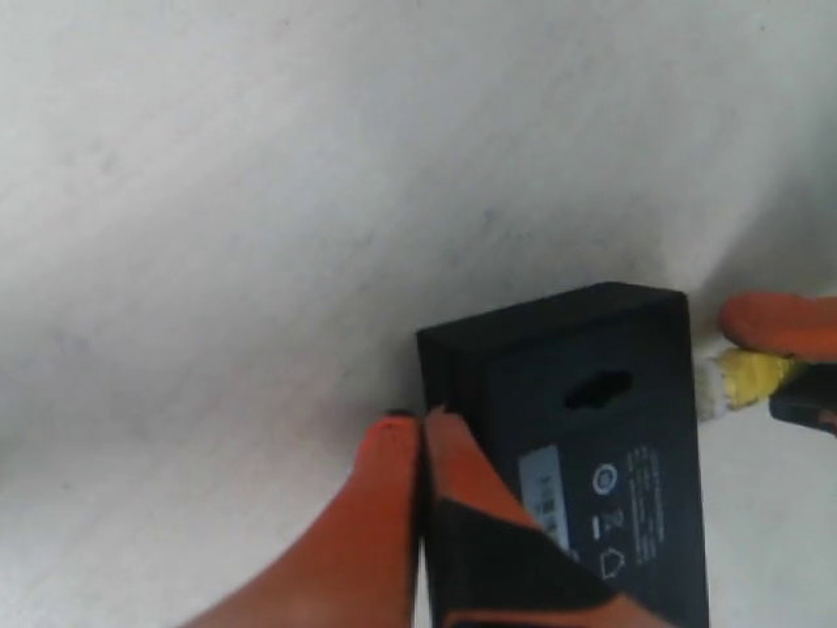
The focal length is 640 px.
> If this image were displayed mirrored, would the part of the black network box at (x=570, y=385) show up on the left or right half?
Left.
> Which side of the image centre is crowded by the black network box at (x=570, y=385), left or right?
Right.
